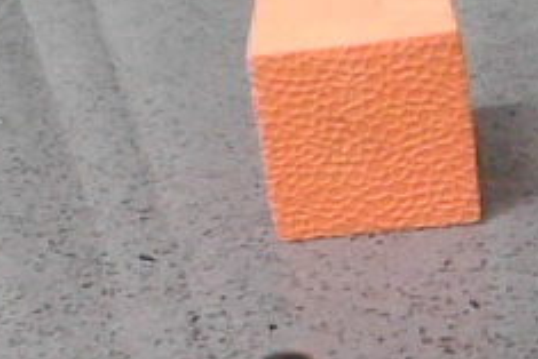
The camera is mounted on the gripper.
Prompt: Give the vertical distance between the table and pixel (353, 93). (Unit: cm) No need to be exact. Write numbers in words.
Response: Five centimetres

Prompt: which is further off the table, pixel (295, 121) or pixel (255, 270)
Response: Pixel (295, 121)

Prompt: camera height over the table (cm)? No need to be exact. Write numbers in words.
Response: Seventeen centimetres

